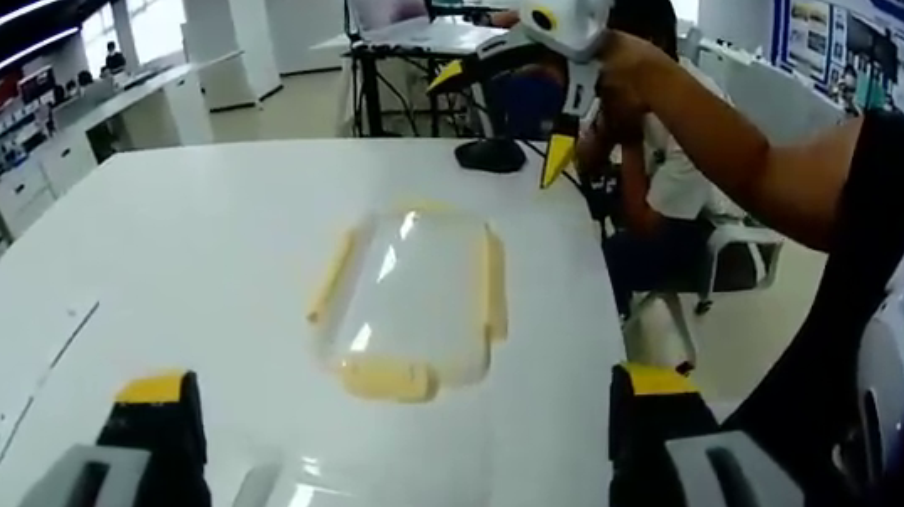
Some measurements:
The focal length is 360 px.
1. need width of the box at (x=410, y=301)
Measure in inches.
6.7 inches
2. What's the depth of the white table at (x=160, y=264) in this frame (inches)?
14.8 inches
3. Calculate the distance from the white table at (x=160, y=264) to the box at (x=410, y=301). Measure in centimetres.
32.8 centimetres
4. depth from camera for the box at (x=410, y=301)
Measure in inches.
12.0 inches
